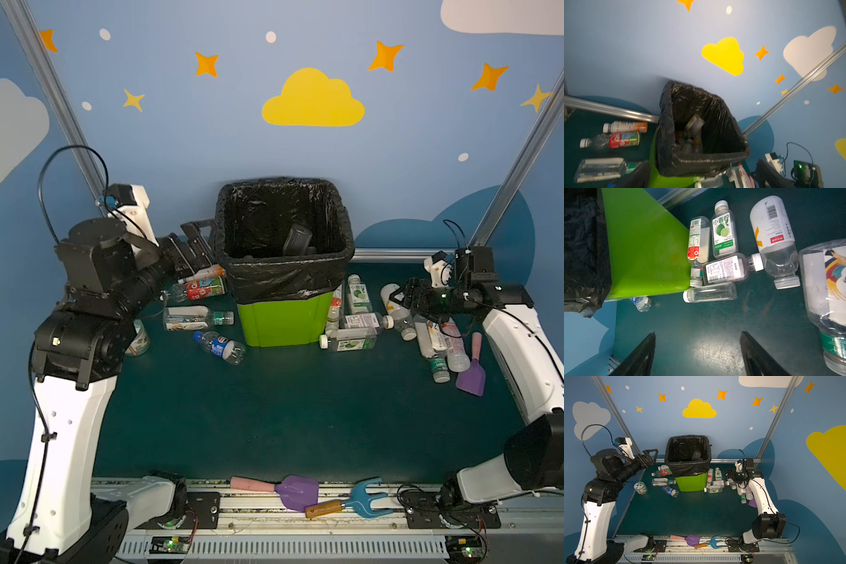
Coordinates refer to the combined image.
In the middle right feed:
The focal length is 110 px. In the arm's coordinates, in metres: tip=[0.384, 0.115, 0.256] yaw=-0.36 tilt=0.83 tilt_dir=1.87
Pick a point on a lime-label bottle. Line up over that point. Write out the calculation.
Lime-label bottle: at (723, 233)
Going straight down, the gripper lands at: (743, 307)
Offset right in the picture ≈ -0.032 m
Offset up in the picture ≈ 0.193 m
Picture right, in the arm's axes = (cos(yaw), sin(yaw)) = (cos(-0.36), sin(-0.36)) = (0.936, -0.352)
Picture up, in the arm's axes = (-sin(yaw), cos(yaw)) = (0.352, 0.936)
Move = offset right × picture right + offset up × picture up = -0.032 × (0.936, -0.352) + 0.193 × (0.352, 0.936) = (0.038, 0.192) m
Goal = tip + move = (0.384, 0.115) + (0.038, 0.192) = (0.422, 0.307) m
Length of the move = √(0.038² + 0.192²) = 0.196 m
Lined up before moving (within 0.02 m)? 0.196 ≥ 0.02, so no
